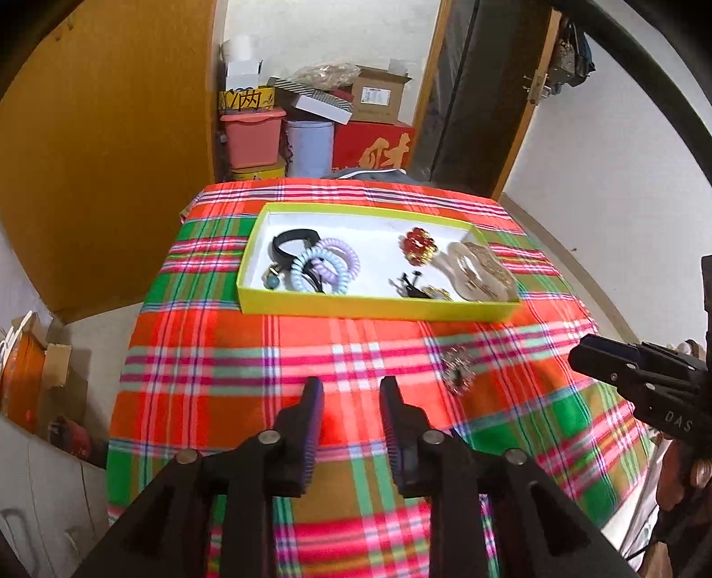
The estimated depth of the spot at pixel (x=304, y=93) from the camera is 795 mm.
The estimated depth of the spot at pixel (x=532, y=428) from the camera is 189 mm.
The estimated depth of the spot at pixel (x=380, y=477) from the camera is 155 mm.
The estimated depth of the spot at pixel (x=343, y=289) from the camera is 258 mm.
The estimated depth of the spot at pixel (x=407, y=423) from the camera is 87 mm.
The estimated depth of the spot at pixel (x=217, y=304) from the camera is 236 mm.
